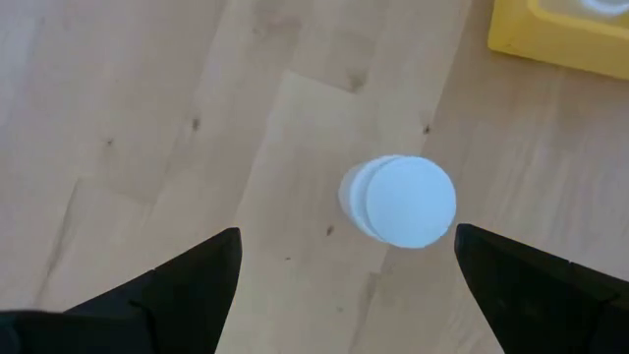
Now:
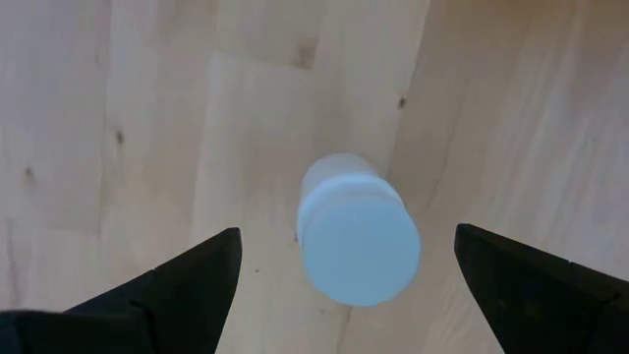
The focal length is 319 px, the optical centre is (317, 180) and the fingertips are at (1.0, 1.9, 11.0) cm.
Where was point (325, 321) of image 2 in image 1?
[343, 316]
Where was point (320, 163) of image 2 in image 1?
[359, 166]
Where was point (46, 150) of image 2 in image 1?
[130, 127]
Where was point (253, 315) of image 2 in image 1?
[275, 304]
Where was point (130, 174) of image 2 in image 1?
[195, 157]
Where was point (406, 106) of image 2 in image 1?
[430, 133]
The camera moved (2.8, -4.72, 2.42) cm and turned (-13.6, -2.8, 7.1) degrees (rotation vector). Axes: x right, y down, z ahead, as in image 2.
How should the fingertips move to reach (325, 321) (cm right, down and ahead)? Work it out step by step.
In image 1: (343, 316)
Lens distortion: small
Without the rotation = (343, 316) rotated by (13.6, 2.8, -7.1) degrees = (368, 229)
Shift in y = 229 − 321 = -92 px
Pixels from centre = 229 − 180 = 49 px
Depth = (focal length × move down − pixels from centre × move ahead) / shift = (319 × (-4.72) − 49 × 2.42) / (-92) = (-1505.68 − 118.58) / (-92) = -1624.26 / (-92) = 17.7 cm
Right of the camera = (x − centre x) × depth / focal length = (325 − 317) × 17.7 / 319 = 0.4 cm
Down from the camera = (y − centre y) × depth / focal length = (321 − 180) × 17.7 / 319 = 7.8 cm
Offset = (right, down, depth) − fingertips = (0.4, 7.8, 17.7) − (1.0, 1.9, 11.0) = (-0.6, 5.9, 6.7) cm
Between the fingers? no
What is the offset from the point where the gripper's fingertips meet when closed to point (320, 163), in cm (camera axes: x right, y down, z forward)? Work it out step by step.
In image 1: (359, 166)
Lens distortion: small
Without the rotation = (359, 166) rotated by (13.6, 2.8, -7.1) degrees = (370, 81)
Shift in y = 81 − 163 = -82 px
Pixels from centre = 81 − 180 = -99 px
Depth = (focal length × move down − pixels from centre × move ahead) / shift = (319 × (-4.72) − (-99) × 2.42) / (-82) = (-1505.68 − (-239.58)) / (-82) = -1266.1 / (-82) = 15.4 cm
Right of the camera = (x − centre x) × depth / focal length = (320 − 317) × 15.4 / 319 = 0.1 cm
Down from the camera = (y − centre y) × depth / focal length = (163 − 180) × 15.4 / 319 = -0.8 cm
Offset = (right, down, depth) − fingertips = (0.1, -0.8, 15.4) − (1.0, 1.9, 11.0) = (-0.9, -2.7, 4.4) cm
Between the fingers? no
